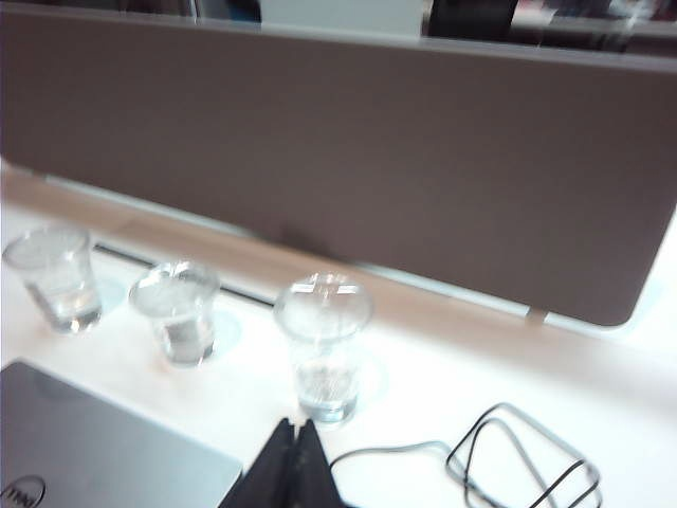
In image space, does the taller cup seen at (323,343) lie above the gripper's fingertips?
Yes.
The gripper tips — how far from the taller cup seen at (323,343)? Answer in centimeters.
I'd put it at 33.2 cm.
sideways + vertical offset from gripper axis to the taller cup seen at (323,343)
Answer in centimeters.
It's 1.5 cm to the left and 20.9 cm down in the gripper's frame.
